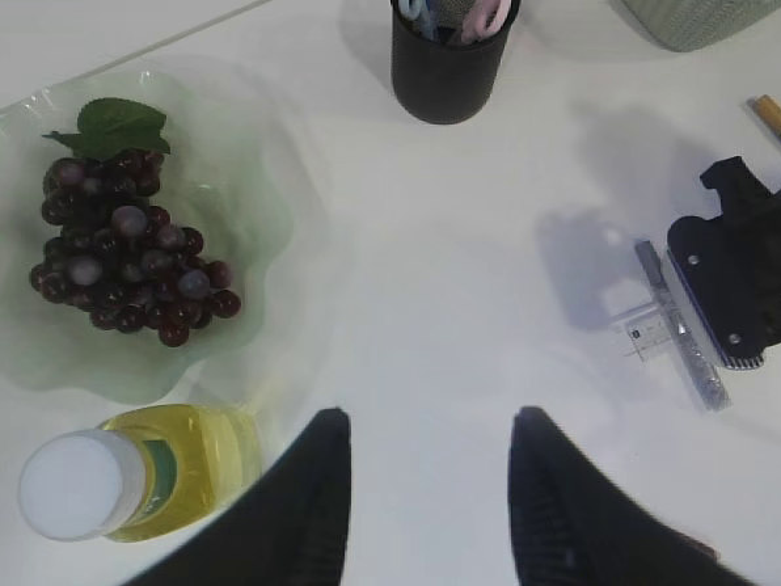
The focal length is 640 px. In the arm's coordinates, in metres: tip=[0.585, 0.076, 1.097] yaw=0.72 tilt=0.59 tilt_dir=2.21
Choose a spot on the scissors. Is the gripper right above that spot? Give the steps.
Scissors: pixel (481, 25)
Going straight down, the gripper lands at: (399, 431)
Offset right in the image: about 0.045 m
Offset up in the image: about 0.249 m
Image right, in the arm's axes = (cos(yaw), sin(yaw)) = (cos(0.72), sin(0.72)) = (0.752, 0.659)
Image up, in the arm's axes = (-sin(yaw), cos(yaw)) = (-0.659, 0.752)
Move = offset right * image right + offset up * image up = 0.045 * (0.752, 0.659) + 0.249 * (-0.659, 0.752) = (-0.130, 0.217) m
Goal = tip + move = (0.585, 0.076) + (-0.130, 0.217) = (0.455, 0.293) m
Distance to move = sqrt((-0.130)^2 + 0.217^2) = 0.253 m
Lined up (within 0.02 m)? 0.253 >= 0.02, so no
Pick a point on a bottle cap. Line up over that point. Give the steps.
Bottle cap: pixel (83, 481)
Going straight down, the gripper lands at: (399, 431)
Offset right in the image: about -0.120 m
Offset up in the image: about -0.016 m
Image right, in the arm's axes = (cos(yaw), sin(yaw)) = (cos(0.72), sin(0.72)) = (0.752, 0.659)
Image up, in the arm's axes = (-sin(yaw), cos(yaw)) = (-0.659, 0.752)
Move = offset right * image right + offset up * image up = -0.120 * (0.752, 0.659) + (-0.016) * (-0.659, 0.752) = (-0.080, -0.091) m
Goal = tip + move = (0.585, 0.076) + (-0.080, -0.091) = (0.505, -0.015) m
Distance to move = sqrt((-0.080)^2 + (-0.091)^2) = 0.121 m
Lined up before the move (within 0.02 m)? 0.121 >= 0.02, so no
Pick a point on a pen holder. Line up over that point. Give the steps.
Pen holder: pixel (443, 81)
Going straight down, the gripper lands at: (399, 431)
Offset right in the image: about 0.026 m
Offset up in the image: about 0.234 m
Image right, in the arm's axes = (cos(yaw), sin(yaw)) = (cos(0.72), sin(0.72)) = (0.752, 0.659)
Image up, in the arm's axes = (-sin(yaw), cos(yaw)) = (-0.659, 0.752)
Move = offset right * image right + offset up * image up = 0.026 * (0.752, 0.659) + 0.234 * (-0.659, 0.752) = (-0.135, 0.193) m
Goal = tip + move = (0.585, 0.076) + (-0.135, 0.193) = (0.450, 0.269) m
Distance to move = sqrt((-0.135)^2 + 0.193^2) = 0.236 m
Lined up before the move (within 0.02 m)? 0.236 >= 0.02, so no
